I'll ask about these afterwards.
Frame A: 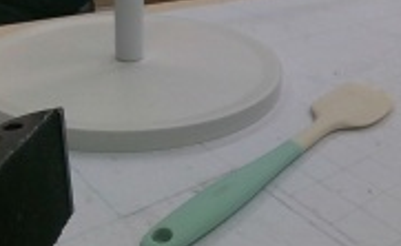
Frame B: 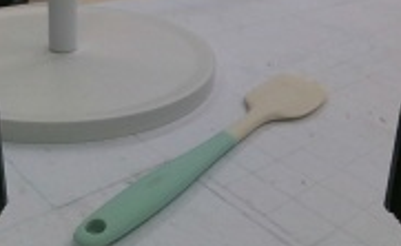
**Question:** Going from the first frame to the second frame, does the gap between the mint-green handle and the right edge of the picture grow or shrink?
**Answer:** grow

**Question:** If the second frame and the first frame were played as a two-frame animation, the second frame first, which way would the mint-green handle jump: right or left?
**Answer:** right

